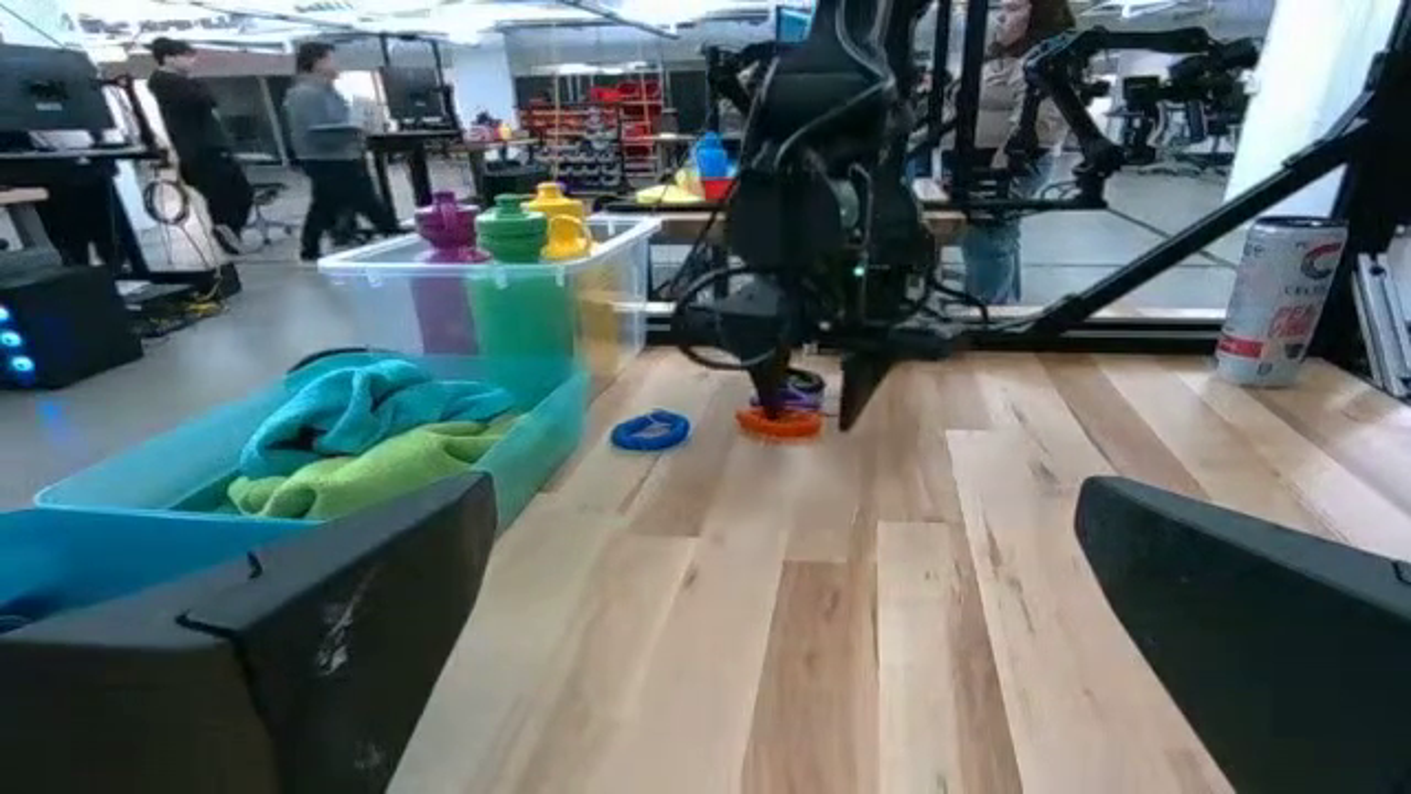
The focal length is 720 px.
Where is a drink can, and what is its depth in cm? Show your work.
Location: (1277, 298)
Edge pixels: (1253, 384), (1303, 217)
Apparent span = sqrt((1303 - 1253)**2 + (384 - 217)**2) = 174 px
True span ~ 14.9 cm
Depth = focal length * true span / apparent span = 720 * 14.9 / 174 = 61.7 cm
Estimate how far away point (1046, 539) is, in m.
0.431
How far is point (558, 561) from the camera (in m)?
0.429
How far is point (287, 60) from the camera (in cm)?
386.4
